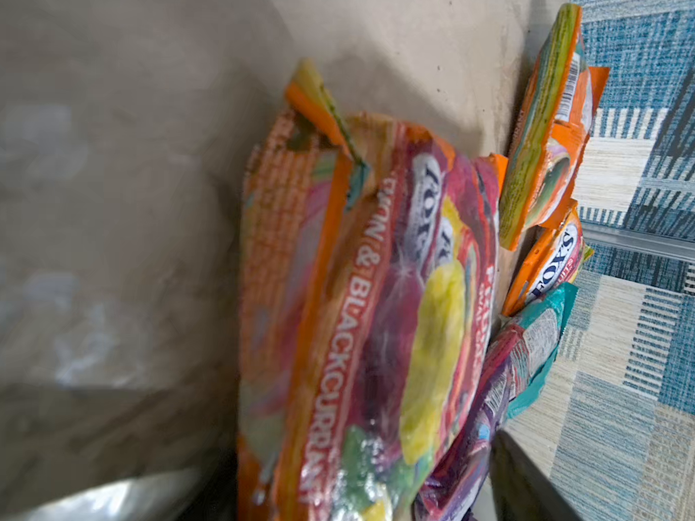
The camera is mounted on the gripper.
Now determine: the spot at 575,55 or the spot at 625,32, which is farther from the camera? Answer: Of the spot at 575,55 and the spot at 625,32, the more distant from the viewpoint is the spot at 625,32.
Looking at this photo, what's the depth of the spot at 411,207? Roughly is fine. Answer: The distance between the lens and the spot at 411,207 is 7 centimetres.
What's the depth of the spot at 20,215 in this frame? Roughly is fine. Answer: By my estimate, the spot at 20,215 is 5 centimetres from the camera.
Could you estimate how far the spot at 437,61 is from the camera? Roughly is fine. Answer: From the viewpoint of this photo, the spot at 437,61 is 13 centimetres away.
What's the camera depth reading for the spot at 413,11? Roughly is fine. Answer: The spot at 413,11 lies at roughly 11 centimetres from the camera.
